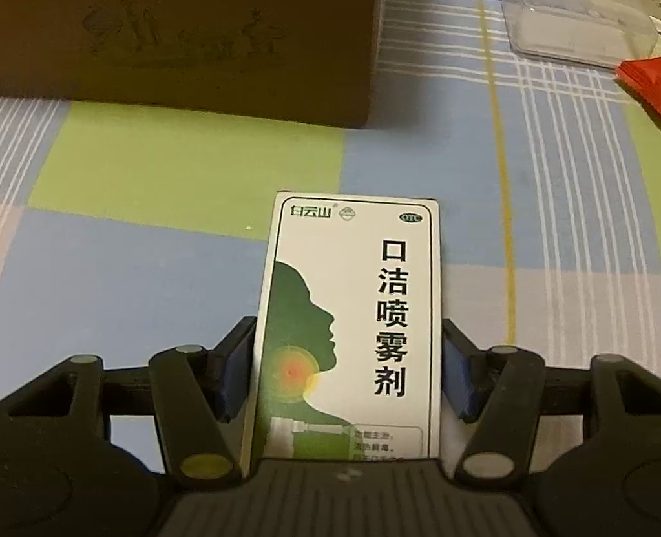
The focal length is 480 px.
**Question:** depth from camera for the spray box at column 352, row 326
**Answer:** 13.6 centimeters

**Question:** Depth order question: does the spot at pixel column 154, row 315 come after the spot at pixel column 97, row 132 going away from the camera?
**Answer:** No

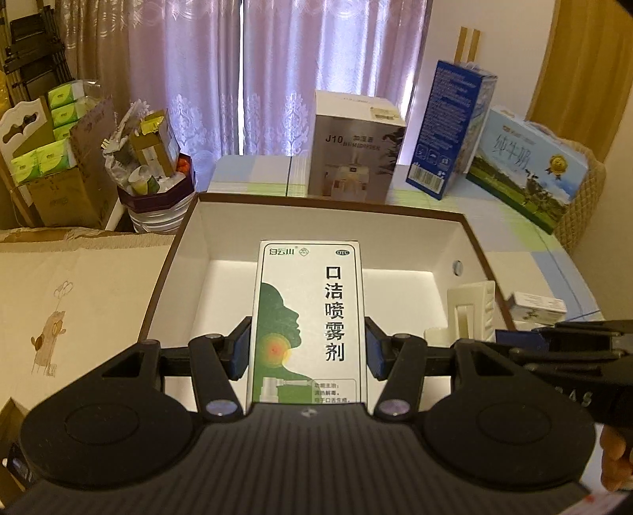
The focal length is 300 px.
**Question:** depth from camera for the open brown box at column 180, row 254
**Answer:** 28.3 centimeters

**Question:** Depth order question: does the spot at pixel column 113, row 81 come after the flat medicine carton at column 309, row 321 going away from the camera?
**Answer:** Yes

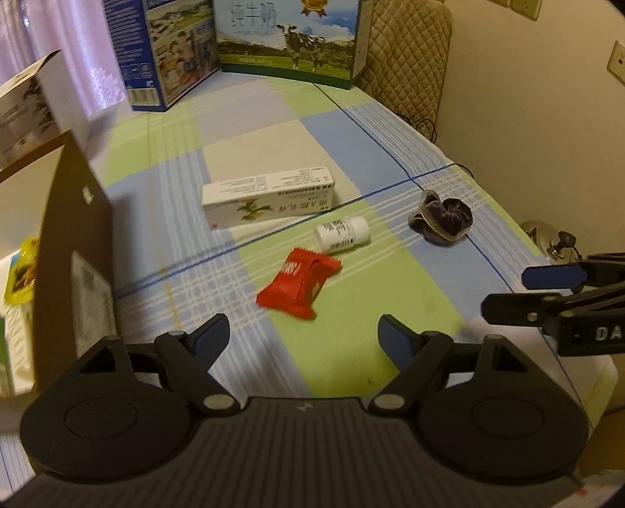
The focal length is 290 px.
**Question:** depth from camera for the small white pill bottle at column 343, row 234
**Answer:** 25.5 centimeters

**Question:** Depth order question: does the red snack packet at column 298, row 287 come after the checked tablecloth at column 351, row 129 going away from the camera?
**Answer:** No

